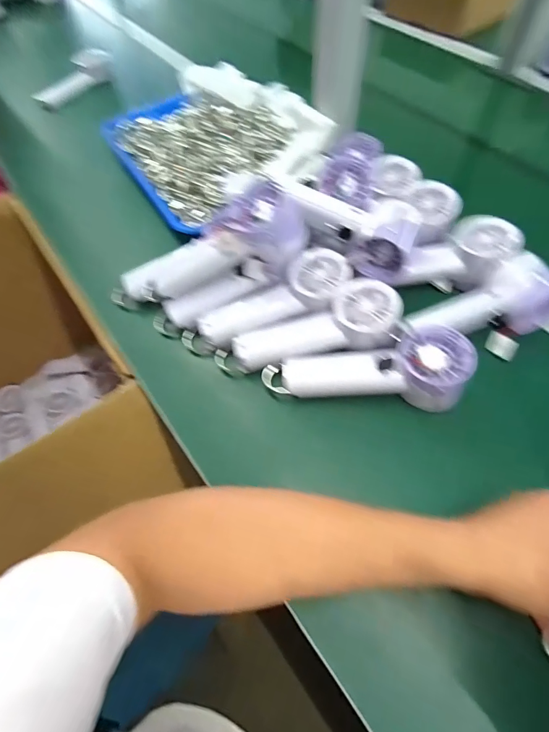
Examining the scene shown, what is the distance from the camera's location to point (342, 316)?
1.305 feet

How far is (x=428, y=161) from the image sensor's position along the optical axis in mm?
911

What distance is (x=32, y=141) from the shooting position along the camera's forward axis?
73.8 cm

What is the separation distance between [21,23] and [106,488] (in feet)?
4.670

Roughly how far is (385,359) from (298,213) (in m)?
0.179

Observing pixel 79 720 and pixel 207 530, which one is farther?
pixel 207 530

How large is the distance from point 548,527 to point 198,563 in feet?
0.802

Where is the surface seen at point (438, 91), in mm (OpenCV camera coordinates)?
(343, -574, 815)

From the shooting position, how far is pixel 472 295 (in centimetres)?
41.5

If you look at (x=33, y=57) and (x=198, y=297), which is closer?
(x=198, y=297)

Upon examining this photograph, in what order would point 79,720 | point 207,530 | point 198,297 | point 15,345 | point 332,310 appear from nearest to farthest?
point 79,720 < point 207,530 < point 332,310 < point 198,297 < point 15,345

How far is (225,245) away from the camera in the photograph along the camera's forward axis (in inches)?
16.08

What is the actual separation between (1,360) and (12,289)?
272 millimetres

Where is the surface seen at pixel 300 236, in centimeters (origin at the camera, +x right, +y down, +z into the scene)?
(2.8, -14.2, 42.6)

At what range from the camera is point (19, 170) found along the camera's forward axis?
0.733 m

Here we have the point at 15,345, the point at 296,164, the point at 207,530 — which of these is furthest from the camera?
the point at 15,345

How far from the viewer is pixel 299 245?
429 millimetres

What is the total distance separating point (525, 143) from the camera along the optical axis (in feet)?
2.588

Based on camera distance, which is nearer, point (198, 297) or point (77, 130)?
point (198, 297)

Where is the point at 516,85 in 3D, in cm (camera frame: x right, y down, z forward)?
(46.2, -53.7, 74.4)

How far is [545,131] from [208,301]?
77.4 cm

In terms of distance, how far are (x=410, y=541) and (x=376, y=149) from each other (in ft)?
1.591

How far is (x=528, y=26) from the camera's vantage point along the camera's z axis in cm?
67.7
